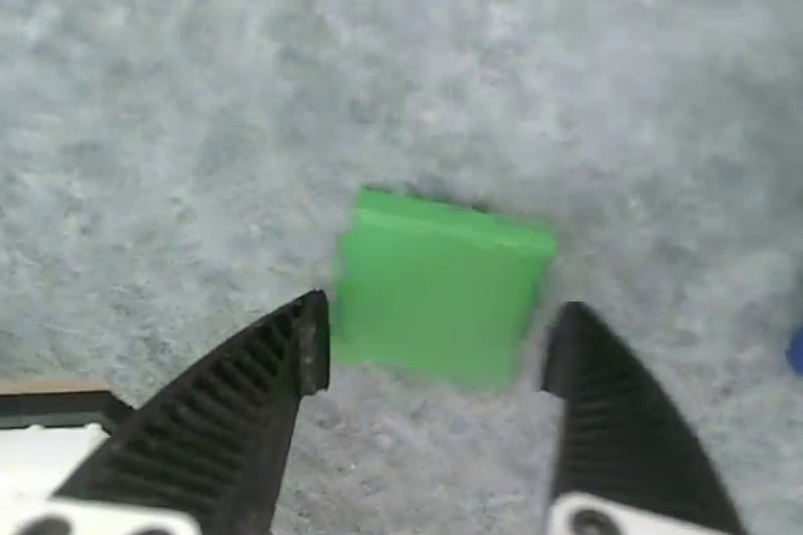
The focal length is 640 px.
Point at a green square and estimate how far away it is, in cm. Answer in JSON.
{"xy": [441, 285], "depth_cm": 11.6}
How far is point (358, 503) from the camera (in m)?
0.165
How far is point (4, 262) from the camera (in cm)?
13.4
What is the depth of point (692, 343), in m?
0.129
